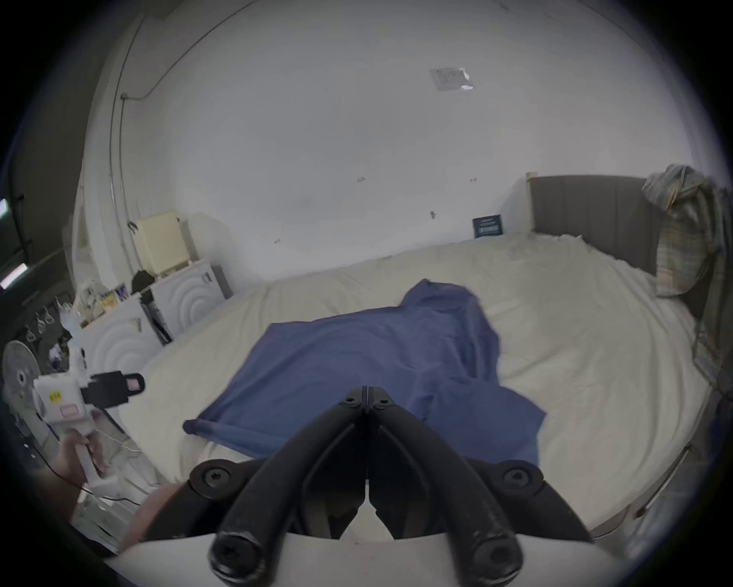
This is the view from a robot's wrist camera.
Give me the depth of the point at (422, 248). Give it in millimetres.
1135
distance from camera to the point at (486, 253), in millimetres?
799
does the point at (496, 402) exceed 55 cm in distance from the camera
no
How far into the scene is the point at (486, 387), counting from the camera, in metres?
0.265
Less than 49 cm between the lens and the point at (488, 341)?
yes
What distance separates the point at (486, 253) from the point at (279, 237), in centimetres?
119.6
